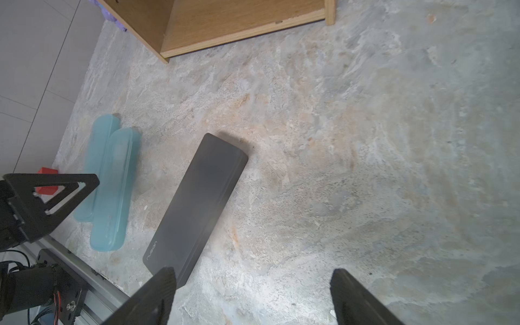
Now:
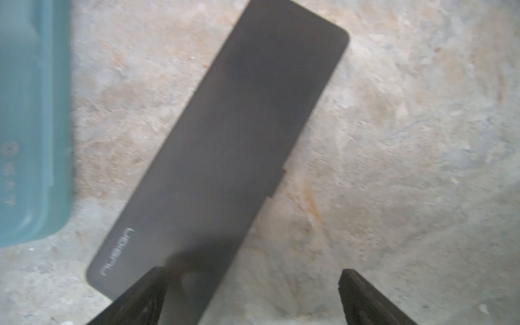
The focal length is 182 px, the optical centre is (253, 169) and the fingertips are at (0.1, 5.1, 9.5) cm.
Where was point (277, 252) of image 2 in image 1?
[217, 259]
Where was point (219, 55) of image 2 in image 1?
[190, 165]
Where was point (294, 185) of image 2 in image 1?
[227, 224]
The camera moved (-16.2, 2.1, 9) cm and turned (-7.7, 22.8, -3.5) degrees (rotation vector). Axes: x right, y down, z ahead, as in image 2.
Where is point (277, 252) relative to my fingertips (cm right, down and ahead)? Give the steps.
In image 1: (217, 259)
Lens distortion: small
Without the rotation = (217, 259) rotated by (7.7, -22.8, 3.5) degrees = (130, 238)
Parallax in x = 130 - 277 = -147 px
Pixels from centre = 130 - 253 = -123 px
Depth = (focal length * move right - pixels from centre * move ahead) / parallax = (182 * (-16.2) - (-123) * 9) / (-147) = (-2948.4 - (-1107)) / (-147) = -1841.4 / (-147) = 12.5 cm
Right of the camera: about 1.7 cm
Down from the camera: about 5.3 cm
Offset = (right, down, depth) - fingertips = (1.7, 5.3, 12.5) - (0.1, 5.1, 9.5) = (1.6, 0.2, 3.0) cm
If I closed now, would that point be between the fingertips? no
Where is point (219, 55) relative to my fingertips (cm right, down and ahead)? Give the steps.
In image 1: (190, 165)
Lens distortion: small
Without the rotation = (190, 165) rotated by (7.7, -22.8, 3.5) degrees = (89, 128)
Parallax in x = 89 - 219 = -130 px
Pixels from centre = 89 - 253 = -164 px
Depth = (focal length * move right - pixels from centre * move ahead) / parallax = (182 * (-16.2) - (-164) * 9) / (-130) = (-2948.4 - (-1476)) / (-130) = -1472.4 / (-130) = 11.3 cm
Right of the camera: about -2.1 cm
Down from the camera: about -6.6 cm
Offset = (right, down, depth) - fingertips = (-2.1, -6.6, 11.3) - (0.1, 5.1, 9.5) = (-2.2, -11.7, 1.8) cm
If I closed now, would that point be between the fingertips? no
